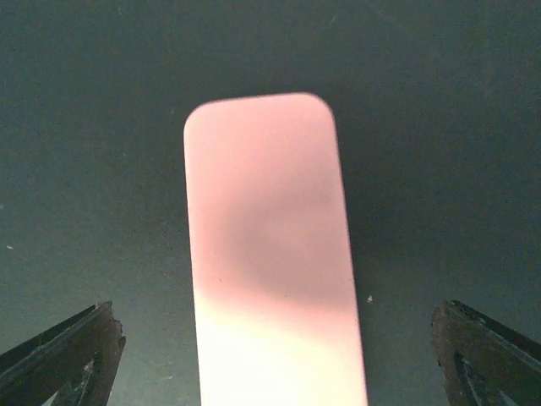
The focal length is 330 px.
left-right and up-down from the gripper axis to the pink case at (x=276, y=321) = Right: 0.001 m, down: 0.033 m
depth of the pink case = 0.138 m
